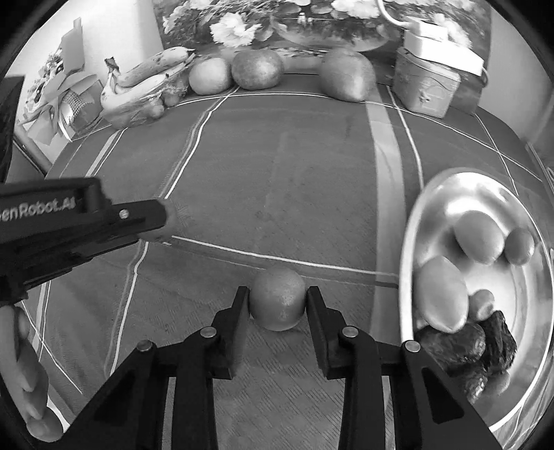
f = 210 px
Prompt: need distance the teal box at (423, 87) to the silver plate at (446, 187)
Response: The silver plate at (446, 187) lies at a distance from the teal box at (423, 87) of about 6.4 inches.

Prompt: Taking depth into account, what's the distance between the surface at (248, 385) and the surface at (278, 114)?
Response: In the real scene, the surface at (248, 385) and the surface at (278, 114) are separated by 10.3 inches, point to point.

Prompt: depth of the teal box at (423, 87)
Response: The depth of the teal box at (423, 87) is 6.6 inches.

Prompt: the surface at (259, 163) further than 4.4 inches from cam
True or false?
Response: True.

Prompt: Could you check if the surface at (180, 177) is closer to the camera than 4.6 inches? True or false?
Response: False.

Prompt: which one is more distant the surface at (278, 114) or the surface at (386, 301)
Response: Measured from the camera, the farther of the surface at (278, 114) and the surface at (386, 301) is the surface at (278, 114).

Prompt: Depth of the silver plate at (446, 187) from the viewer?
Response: The camera is separated from the silver plate at (446, 187) by 5.1 inches.

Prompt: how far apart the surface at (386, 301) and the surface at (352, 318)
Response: Straight-line distance, the surface at (386, 301) to the surface at (352, 318): 1.1 inches.

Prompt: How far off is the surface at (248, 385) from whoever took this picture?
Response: Relative to the camera, the surface at (248, 385) sits at a depth of 4.6 inches.

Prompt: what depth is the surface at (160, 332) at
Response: Measured from the camera, the surface at (160, 332) is 5.4 inches away.

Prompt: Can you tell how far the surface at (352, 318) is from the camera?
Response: The camera depth at the surface at (352, 318) is 5.0 inches.

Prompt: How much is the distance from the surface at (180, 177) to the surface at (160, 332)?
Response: The distance separating the surface at (180, 177) and the surface at (160, 332) is roughly 5.9 inches.

